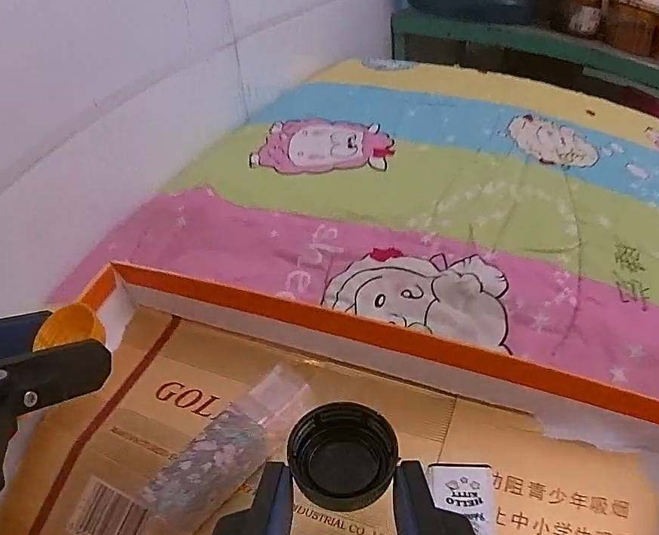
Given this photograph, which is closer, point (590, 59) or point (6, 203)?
point (6, 203)

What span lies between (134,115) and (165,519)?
300 mm

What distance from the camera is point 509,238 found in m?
0.273

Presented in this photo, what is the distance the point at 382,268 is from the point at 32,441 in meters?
0.206

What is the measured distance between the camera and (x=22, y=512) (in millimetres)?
154

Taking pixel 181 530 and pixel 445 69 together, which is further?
pixel 445 69

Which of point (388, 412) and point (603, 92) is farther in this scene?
point (603, 92)

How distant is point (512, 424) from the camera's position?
17.6 cm

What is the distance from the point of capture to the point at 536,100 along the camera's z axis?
1.509 ft

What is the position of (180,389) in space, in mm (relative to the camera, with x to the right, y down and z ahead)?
(-70, 55, 203)

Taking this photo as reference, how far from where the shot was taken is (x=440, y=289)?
240 mm

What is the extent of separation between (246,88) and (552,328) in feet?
1.248

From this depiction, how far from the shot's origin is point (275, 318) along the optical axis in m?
0.205

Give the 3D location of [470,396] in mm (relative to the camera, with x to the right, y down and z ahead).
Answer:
(60, 54, 184)

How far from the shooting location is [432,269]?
0.255m

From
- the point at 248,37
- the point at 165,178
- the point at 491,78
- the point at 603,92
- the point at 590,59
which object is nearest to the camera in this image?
the point at 165,178

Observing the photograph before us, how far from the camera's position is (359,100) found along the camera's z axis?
0.461 m

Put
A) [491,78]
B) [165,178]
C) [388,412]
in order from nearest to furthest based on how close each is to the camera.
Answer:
[388,412], [165,178], [491,78]

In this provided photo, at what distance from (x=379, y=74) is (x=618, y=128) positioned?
28.4cm

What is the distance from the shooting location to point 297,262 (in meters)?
0.267

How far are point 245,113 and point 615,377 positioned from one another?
1.357 ft

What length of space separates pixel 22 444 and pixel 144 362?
0.078 m

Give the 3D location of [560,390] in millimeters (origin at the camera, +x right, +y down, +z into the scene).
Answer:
(92, 46, 162)
